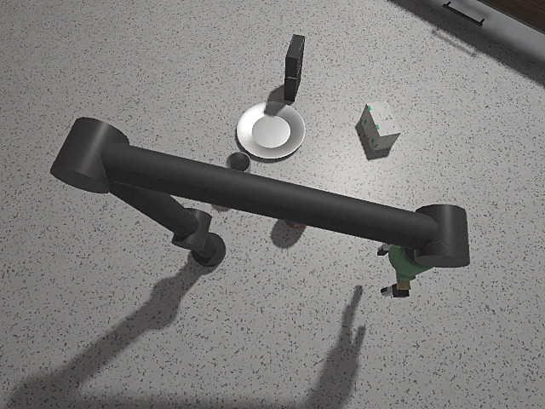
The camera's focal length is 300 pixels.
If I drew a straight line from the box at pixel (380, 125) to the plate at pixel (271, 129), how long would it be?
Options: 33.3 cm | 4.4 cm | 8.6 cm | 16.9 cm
33.3 cm

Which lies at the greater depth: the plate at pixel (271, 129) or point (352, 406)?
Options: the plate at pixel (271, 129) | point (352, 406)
the plate at pixel (271, 129)

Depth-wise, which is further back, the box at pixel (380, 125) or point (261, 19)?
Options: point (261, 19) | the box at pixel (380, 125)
point (261, 19)

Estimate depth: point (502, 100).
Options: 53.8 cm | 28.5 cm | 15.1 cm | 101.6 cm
101.6 cm

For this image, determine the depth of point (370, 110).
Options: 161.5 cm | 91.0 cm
91.0 cm

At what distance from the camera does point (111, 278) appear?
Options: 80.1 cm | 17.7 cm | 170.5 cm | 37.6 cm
80.1 cm

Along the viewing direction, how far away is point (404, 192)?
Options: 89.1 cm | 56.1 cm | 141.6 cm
89.1 cm

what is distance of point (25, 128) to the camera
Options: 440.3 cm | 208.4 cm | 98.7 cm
98.7 cm

